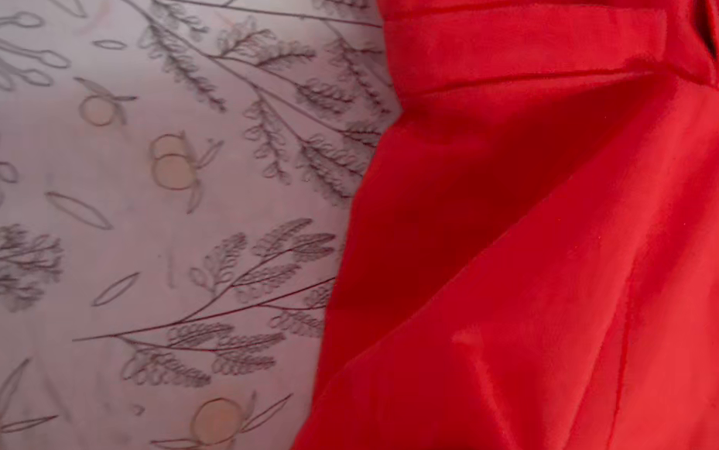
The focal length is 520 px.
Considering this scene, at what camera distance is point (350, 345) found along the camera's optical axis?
0.14 metres

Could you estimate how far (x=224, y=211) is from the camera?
0.472ft

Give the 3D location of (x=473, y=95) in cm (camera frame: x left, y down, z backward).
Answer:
(-3.3, -3.5, -14.7)

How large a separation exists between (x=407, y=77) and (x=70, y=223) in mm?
87

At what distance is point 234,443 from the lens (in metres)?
0.14

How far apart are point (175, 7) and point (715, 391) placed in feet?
0.68

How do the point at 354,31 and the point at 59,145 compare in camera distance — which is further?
the point at 354,31

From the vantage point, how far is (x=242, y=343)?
0.14 metres

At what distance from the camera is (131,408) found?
134 millimetres

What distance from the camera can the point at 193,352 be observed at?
0.14m

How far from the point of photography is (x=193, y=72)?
0.476 ft

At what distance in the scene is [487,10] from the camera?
14.6 centimetres

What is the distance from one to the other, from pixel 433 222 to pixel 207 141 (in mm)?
61

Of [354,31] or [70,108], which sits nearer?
[70,108]

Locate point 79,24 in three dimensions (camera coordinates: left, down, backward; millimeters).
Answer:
(61, -43, -138)

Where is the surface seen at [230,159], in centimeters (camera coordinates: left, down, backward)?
(3.1, -1.6, -14.6)

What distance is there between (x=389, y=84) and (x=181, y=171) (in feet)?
0.20

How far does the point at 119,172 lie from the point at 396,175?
66 mm

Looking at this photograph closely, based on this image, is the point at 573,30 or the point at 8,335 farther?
the point at 573,30

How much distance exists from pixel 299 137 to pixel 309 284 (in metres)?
0.04

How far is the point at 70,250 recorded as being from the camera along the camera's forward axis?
0.437ft
